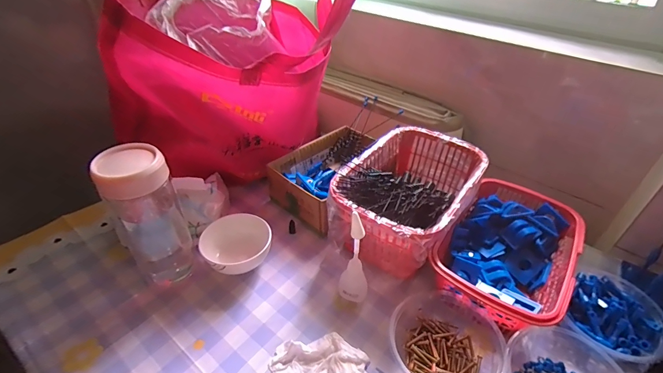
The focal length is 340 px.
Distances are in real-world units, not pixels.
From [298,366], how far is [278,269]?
0.444ft

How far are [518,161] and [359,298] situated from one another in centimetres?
44.6

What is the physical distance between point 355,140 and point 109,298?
0.416 m

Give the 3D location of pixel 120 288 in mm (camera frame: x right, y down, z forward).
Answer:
(-264, 128, 435)

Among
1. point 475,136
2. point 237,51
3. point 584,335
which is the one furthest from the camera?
point 475,136

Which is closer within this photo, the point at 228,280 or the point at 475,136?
the point at 228,280

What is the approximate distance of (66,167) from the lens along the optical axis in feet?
2.863

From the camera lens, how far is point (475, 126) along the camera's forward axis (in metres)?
0.705

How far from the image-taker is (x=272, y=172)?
1.691 feet

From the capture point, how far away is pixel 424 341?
367mm

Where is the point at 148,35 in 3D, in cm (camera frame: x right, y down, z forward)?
(-17.8, -14.7, 34.2)

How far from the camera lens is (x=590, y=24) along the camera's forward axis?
0.794 m

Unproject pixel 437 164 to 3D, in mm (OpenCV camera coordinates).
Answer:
(173, -35, 547)

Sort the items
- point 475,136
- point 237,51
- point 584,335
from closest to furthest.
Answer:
point 584,335
point 237,51
point 475,136

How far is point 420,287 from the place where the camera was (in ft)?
1.452

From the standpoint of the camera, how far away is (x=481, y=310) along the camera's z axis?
36.7cm

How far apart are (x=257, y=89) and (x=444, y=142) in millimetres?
291

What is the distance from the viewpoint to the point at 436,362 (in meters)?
0.351

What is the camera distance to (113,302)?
1.381ft

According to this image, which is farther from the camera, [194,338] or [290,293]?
[290,293]

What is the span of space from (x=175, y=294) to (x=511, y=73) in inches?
28.38

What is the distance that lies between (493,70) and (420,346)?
584mm

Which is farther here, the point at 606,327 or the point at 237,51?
the point at 237,51
